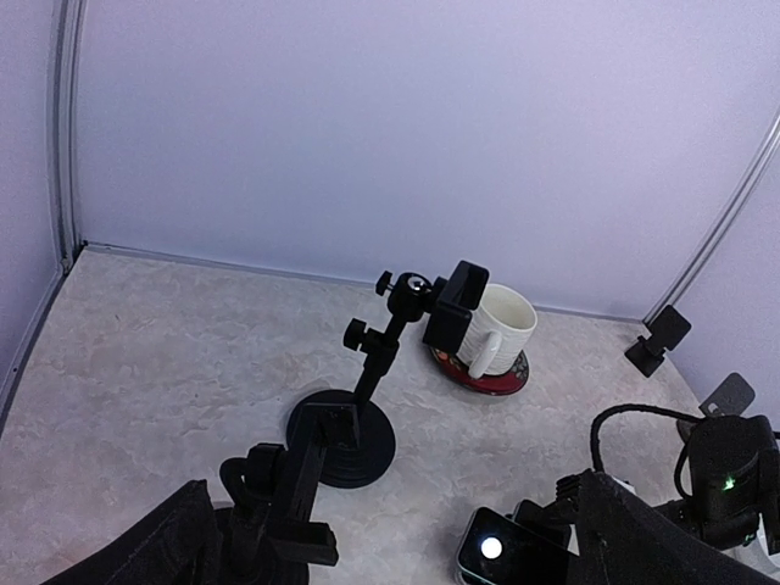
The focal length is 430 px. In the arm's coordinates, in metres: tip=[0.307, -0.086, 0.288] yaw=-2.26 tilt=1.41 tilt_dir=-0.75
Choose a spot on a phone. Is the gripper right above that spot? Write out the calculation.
Phone: at (512, 550)
Spot straight below the gripper: below the picture
Offset right in the picture ≈ 0.199 m
Offset up in the picture ≈ 0.085 m
Picture right, in the arm's axes = (cos(yaw), sin(yaw)) = (cos(-2.26), sin(-2.26)) = (-0.636, -0.772)
Picture up, in the arm's axes = (-sin(yaw), cos(yaw)) = (0.772, -0.636)
Move = offset right × picture right + offset up × picture up = 0.199 × (-0.636, -0.772) + 0.085 × (0.772, -0.636) = (-0.061, -0.208) m
Target = tip + move = (0.307, -0.086) + (-0.061, -0.208) = (0.246, -0.294) m
Distance to move = √((-0.061)² + (-0.208)²) = 0.217 m
Lined up (within 0.02 m)? 0.217 ≥ 0.02, so no
